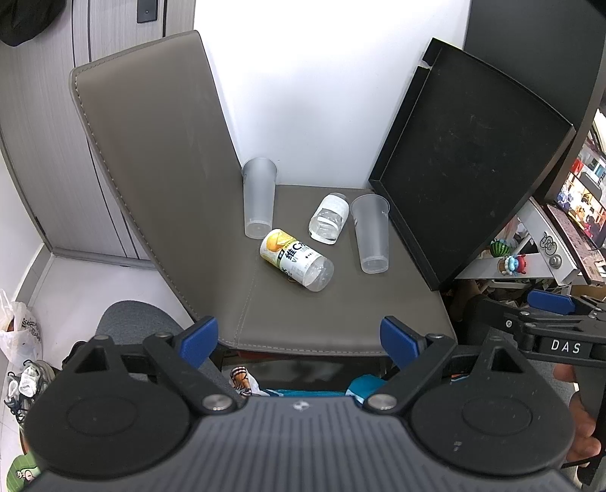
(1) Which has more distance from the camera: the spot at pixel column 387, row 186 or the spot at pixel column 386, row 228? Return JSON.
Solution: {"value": "spot at pixel column 387, row 186"}
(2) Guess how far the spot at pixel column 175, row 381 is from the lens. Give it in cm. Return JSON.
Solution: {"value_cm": 6.9}
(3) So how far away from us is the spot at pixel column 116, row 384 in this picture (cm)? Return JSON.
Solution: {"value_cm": 6.0}
